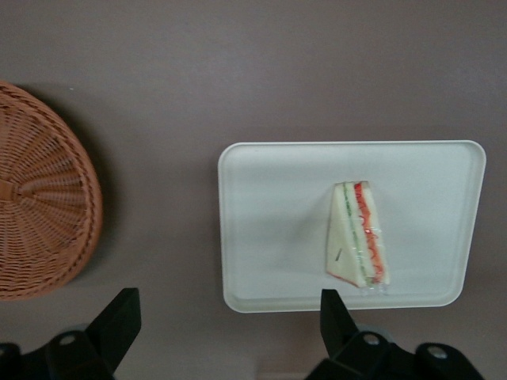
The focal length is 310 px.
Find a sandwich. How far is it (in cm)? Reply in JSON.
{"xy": [358, 234], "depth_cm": 39.2}
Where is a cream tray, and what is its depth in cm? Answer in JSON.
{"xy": [269, 229], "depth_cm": 45.9}
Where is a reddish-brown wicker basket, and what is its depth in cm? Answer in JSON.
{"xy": [40, 214], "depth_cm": 43.1}
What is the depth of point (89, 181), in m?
0.377
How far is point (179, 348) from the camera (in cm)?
50.8
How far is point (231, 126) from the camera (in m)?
0.420
